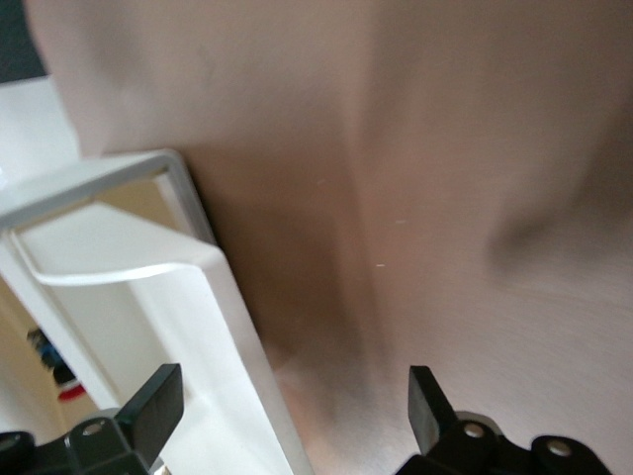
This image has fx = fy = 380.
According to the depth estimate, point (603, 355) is 142 millimeters from the camera.
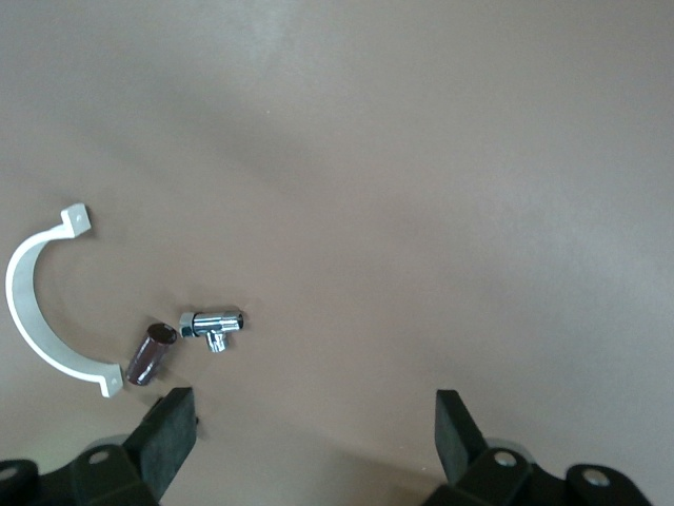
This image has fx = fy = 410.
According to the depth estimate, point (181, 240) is 384 millimeters from the camera.
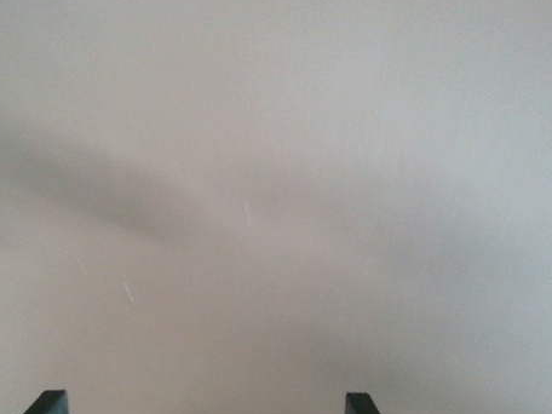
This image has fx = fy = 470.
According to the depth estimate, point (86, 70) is 257 millimeters from the camera.
